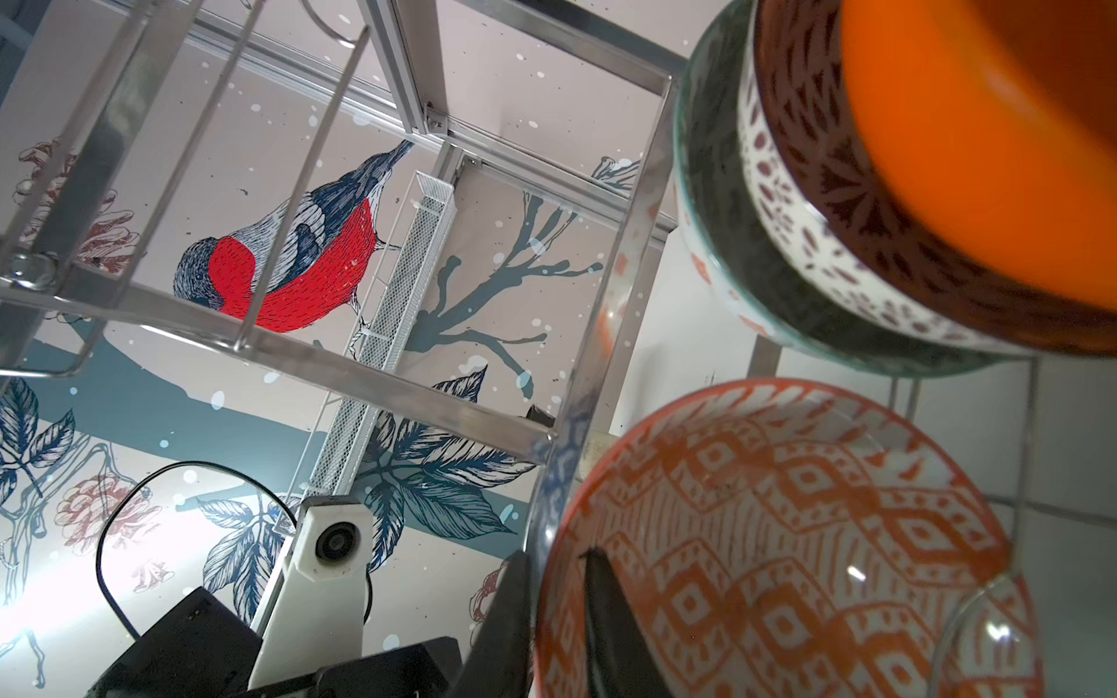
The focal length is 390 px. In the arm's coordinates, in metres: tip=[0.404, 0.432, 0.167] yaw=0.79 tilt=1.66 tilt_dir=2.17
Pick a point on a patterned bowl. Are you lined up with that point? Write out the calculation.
Patterned bowl: at (820, 616)
Spot straight below the gripper: (557, 569)
Gap right in the image ≈ 0.004 m
Gap up in the image ≈ 0.018 m, after correcting for the viewing angle (in raw pixels, the point is below the landing spot)
Image right, in the arm's axes = (cos(yaw), sin(yaw)) = (cos(0.79), sin(0.79)) = (0.704, 0.710)
Image up, in the arm's axes = (-sin(yaw), cos(yaw)) = (-0.710, 0.704)
Move = gap right * image right + gap up * image up = 0.004 * (0.704, 0.710) + 0.018 * (-0.710, 0.704) = (-0.010, 0.016) m
New position = tip + move = (0.404, 0.432) + (-0.010, 0.016) = (0.394, 0.448) m
Length of the move = sqrt((-0.010)^2 + 0.016^2) = 0.019 m
Lined up (within 0.02 m)? 0.019 < 0.02, so yes
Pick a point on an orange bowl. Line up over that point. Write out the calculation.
Orange bowl: at (983, 83)
Spot straight below the gripper: (557, 569)
Gap right in the image ≈ 0.105 m
Gap up in the image ≈ -0.025 m, after correcting for the viewing angle (in raw pixels, the point is above the landing spot)
Image right, in the arm's axes = (cos(yaw), sin(yaw)) = (cos(0.79), sin(0.79)) = (0.704, 0.710)
Image up, in the arm's axes = (-sin(yaw), cos(yaw)) = (-0.710, 0.704)
Move = gap right * image right + gap up * image up = 0.105 * (0.704, 0.710) + (-0.025) * (-0.710, 0.704) = (0.092, 0.057) m
New position = tip + move = (0.404, 0.432) + (0.092, 0.057) = (0.496, 0.489) m
Length of the move = sqrt(0.092^2 + 0.057^2) = 0.108 m
Lined up before moving (within 0.02 m)? 0.108 >= 0.02, so no
